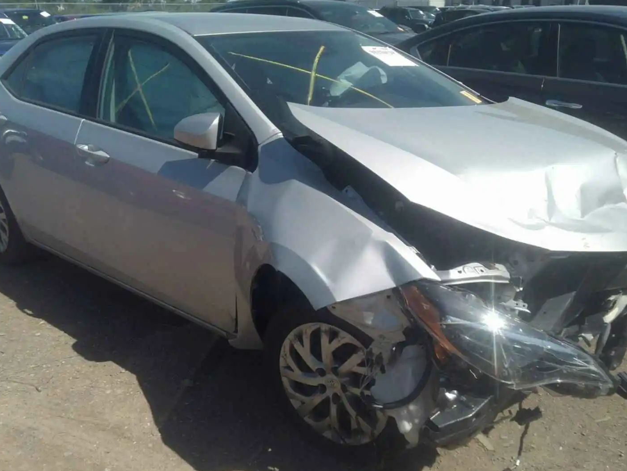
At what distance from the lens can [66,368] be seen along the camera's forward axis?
3.74 meters

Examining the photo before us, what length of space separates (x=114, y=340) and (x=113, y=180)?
3.17ft

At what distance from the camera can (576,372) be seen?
2.40 metres

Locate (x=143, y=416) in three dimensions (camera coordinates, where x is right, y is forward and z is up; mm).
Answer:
(-815, 3340, -866)

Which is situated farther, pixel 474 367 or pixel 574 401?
pixel 574 401

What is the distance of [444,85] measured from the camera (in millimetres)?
4266

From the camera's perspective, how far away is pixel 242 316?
10.5ft

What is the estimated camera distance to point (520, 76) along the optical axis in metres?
6.10

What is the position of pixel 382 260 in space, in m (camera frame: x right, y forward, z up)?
(0.25, 2.59, -0.09)

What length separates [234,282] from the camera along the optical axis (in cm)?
317

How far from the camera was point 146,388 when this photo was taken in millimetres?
3568

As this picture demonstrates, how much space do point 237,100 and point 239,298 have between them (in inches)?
36.4

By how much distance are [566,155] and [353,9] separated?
10.4 m

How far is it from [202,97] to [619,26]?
3.81 metres

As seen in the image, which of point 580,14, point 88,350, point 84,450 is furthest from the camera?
point 580,14

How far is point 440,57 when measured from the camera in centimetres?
675

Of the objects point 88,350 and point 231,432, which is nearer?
point 231,432

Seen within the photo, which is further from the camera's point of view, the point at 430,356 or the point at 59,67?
the point at 59,67

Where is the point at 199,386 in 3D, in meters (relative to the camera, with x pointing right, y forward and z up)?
(-0.59, 3.61, -0.78)

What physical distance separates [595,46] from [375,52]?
2.48m

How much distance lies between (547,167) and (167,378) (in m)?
2.14

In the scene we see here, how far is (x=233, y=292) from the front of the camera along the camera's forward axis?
3.20 m

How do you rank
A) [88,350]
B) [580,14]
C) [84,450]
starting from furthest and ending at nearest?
[580,14]
[88,350]
[84,450]
